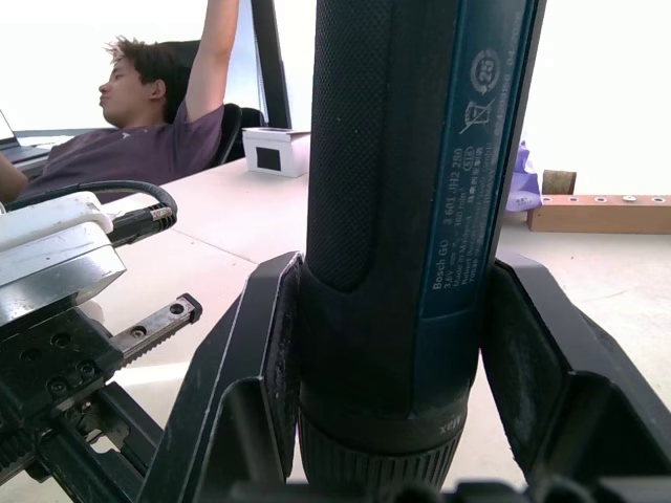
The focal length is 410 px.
[request] depth from camera for the point at (x=266, y=318)
[reply] Around 0.066 metres.
[request] Judging from the image, how far is the point at (x=167, y=320) from the point at (x=253, y=347)?
[reply] Around 0.120 metres.
[request] Can you see whether the point at (x=192, y=236) or the point at (x=276, y=402) is farther from the camera?
[reply] The point at (x=192, y=236).
[request] If you measured straight from the point at (x=402, y=381) to the point at (x=192, y=236) with a ruler, what would you get?
[reply] Around 0.439 metres.
[request] Hey, which is nearer the camera, the point at (x=253, y=347) or the point at (x=167, y=320)?
[reply] The point at (x=253, y=347).
[request] If you measured from the camera, would the point at (x=264, y=49) or the point at (x=402, y=381) be closer?
[reply] The point at (x=402, y=381).
[request] Kindly provide the distance between the point at (x=276, y=402) and the point at (x=264, y=49).
[reply] Around 0.949 metres.
